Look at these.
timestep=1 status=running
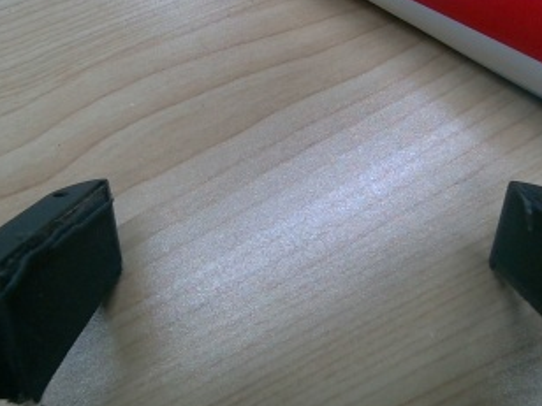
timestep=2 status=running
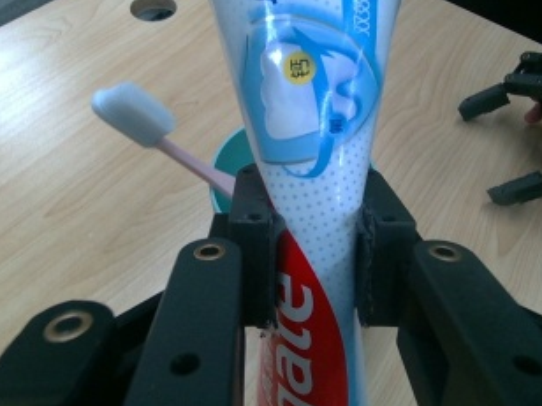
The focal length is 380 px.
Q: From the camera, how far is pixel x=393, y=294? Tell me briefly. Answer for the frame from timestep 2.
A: Pixel x=393, y=294 has a depth from the camera of 82 mm.
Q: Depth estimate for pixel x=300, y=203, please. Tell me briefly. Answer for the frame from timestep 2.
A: Pixel x=300, y=203 has a depth from the camera of 83 mm.
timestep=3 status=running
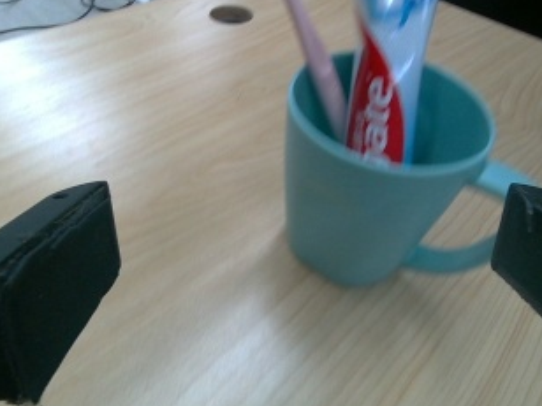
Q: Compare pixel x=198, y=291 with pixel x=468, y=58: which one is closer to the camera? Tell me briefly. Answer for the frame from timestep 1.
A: Of pixel x=198, y=291 and pixel x=468, y=58, the shallower in depth is pixel x=198, y=291.
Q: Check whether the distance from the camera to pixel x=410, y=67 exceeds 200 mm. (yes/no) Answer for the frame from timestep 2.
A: yes
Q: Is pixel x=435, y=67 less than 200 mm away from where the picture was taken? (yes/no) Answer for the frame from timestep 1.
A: yes
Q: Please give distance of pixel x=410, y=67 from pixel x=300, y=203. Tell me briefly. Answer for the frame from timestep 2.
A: The vector from pixel x=410, y=67 to pixel x=300, y=203 has a length of 368 mm.
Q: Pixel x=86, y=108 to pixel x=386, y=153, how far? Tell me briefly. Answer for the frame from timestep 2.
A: Pixel x=86, y=108 and pixel x=386, y=153 sit about 266 mm from each other.
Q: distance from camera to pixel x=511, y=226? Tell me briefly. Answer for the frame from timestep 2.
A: In camera coordinates, pixel x=511, y=226 has a depth of 305 mm.
